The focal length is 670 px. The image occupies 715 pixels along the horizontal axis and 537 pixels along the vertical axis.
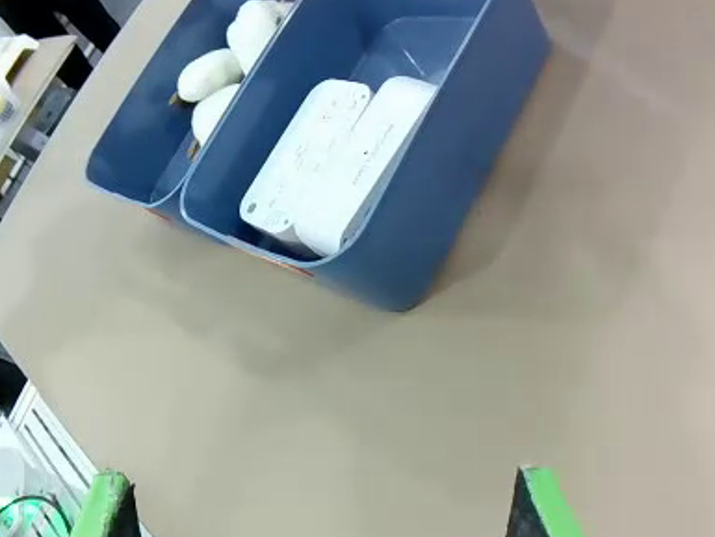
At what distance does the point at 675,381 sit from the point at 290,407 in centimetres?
26.9

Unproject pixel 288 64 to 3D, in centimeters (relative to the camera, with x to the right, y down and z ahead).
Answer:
(-5.6, -17.2, 54.7)

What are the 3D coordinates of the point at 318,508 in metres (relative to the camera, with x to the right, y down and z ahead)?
(-0.025, 0.160, 0.430)

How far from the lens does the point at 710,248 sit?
36.0 cm

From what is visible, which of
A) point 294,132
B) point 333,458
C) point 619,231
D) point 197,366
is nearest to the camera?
point 619,231

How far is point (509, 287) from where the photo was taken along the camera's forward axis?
1.398 feet

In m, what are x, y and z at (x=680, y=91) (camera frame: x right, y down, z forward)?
(0.221, -0.121, 0.413)

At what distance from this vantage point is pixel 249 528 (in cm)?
45.3

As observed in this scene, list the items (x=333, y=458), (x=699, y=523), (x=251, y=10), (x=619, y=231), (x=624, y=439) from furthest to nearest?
(x=251, y=10)
(x=333, y=458)
(x=619, y=231)
(x=624, y=439)
(x=699, y=523)

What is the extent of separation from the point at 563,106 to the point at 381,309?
197mm

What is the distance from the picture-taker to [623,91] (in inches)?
17.30

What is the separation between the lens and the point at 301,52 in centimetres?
55.4

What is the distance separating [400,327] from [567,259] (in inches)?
4.84

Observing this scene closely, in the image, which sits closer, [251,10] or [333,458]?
[333,458]

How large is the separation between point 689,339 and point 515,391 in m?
0.109

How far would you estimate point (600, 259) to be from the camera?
398 millimetres

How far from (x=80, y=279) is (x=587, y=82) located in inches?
23.06

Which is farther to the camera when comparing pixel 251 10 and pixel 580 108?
pixel 251 10

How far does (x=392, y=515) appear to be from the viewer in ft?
1.305

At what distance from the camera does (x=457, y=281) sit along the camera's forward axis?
45.1cm

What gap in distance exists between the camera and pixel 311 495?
439mm

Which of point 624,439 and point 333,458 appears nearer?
point 624,439

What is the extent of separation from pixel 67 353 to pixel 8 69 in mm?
1319
